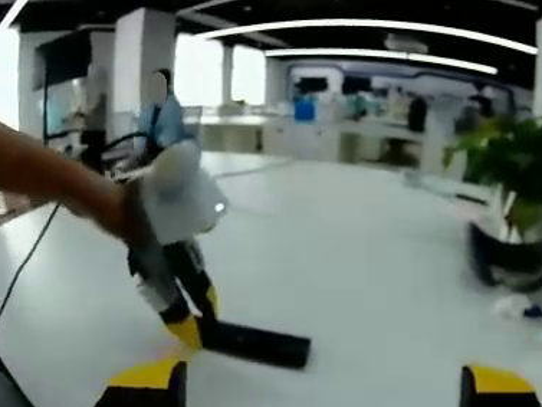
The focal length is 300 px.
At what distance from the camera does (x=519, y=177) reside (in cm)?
36.1

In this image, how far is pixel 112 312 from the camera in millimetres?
349

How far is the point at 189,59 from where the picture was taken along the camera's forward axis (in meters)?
4.66

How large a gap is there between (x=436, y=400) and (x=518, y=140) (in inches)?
16.36

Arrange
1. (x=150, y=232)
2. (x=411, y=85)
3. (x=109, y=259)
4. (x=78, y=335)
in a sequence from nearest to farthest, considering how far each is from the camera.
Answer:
1. (x=150, y=232)
2. (x=78, y=335)
3. (x=109, y=259)
4. (x=411, y=85)

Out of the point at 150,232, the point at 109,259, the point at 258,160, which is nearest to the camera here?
the point at 150,232

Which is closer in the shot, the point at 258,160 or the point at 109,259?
the point at 109,259

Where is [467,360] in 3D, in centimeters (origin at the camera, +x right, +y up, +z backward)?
(20.8, -17.1, -24.6)

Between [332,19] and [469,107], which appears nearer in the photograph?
[469,107]

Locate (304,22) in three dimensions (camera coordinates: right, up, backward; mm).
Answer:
(414, 2892, -4213)

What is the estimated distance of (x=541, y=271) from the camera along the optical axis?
0.31 meters

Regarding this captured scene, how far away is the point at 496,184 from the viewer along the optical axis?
1.372 ft

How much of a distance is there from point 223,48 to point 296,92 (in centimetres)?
171.1

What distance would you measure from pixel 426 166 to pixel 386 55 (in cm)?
296.4

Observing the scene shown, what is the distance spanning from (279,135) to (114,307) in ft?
9.03

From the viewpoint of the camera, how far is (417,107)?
3.04 metres

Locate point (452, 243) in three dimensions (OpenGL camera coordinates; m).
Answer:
(0.348, -0.076, -0.510)

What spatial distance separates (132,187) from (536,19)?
14.854 ft

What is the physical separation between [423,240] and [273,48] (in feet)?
18.04

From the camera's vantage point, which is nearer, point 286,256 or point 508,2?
point 286,256

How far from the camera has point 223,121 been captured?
3604mm

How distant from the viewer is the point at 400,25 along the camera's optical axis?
3.73m

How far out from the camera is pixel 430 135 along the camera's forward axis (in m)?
2.66
